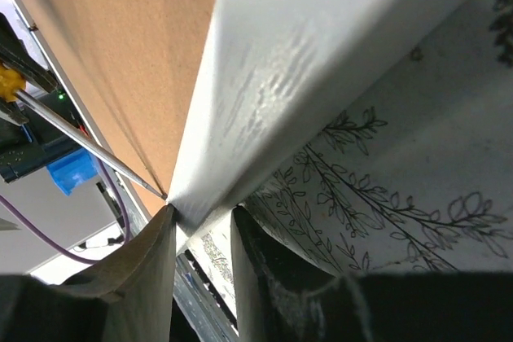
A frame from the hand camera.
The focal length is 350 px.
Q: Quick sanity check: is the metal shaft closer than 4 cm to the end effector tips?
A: No.
